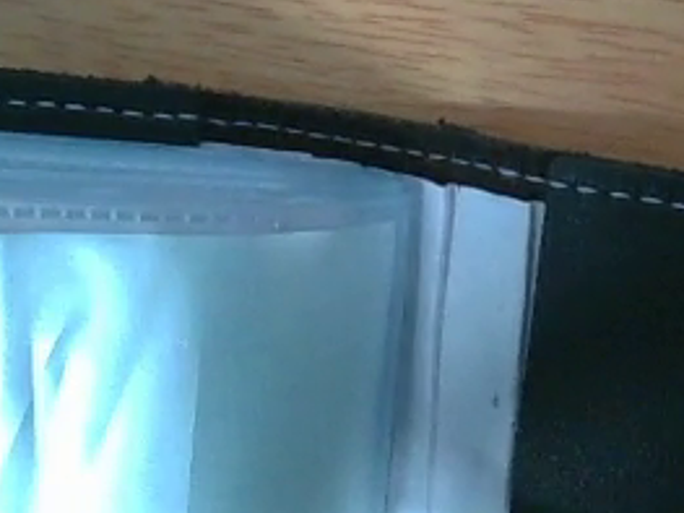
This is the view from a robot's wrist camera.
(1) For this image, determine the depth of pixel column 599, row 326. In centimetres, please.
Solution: 10.1 centimetres
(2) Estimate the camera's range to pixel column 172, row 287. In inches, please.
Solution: 3.9 inches
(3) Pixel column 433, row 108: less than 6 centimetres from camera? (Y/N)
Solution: N
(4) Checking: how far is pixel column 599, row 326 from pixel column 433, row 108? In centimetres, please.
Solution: 3.0 centimetres
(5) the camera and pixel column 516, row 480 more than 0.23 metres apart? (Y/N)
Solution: N
